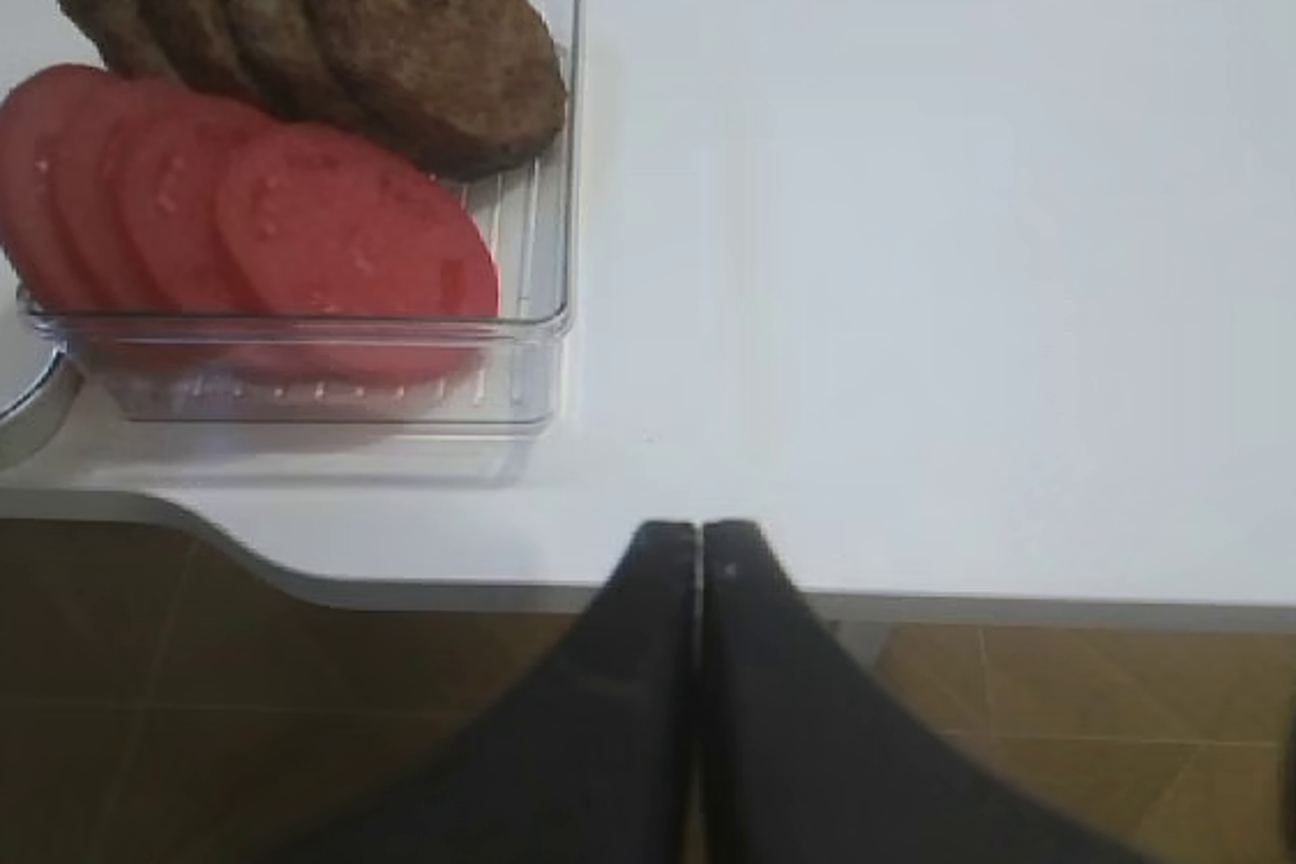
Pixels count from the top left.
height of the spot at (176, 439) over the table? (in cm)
0.0 cm.
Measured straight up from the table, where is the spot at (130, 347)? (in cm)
3.9 cm.
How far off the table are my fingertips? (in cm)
15.6 cm.
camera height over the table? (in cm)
26.9 cm.
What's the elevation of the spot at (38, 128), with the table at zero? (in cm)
7.0 cm.
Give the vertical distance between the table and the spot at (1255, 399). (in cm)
0.0 cm.
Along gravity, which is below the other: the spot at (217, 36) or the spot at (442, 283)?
The spot at (442, 283).
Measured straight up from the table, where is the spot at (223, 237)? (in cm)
4.9 cm.
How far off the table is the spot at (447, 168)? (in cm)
1.7 cm.
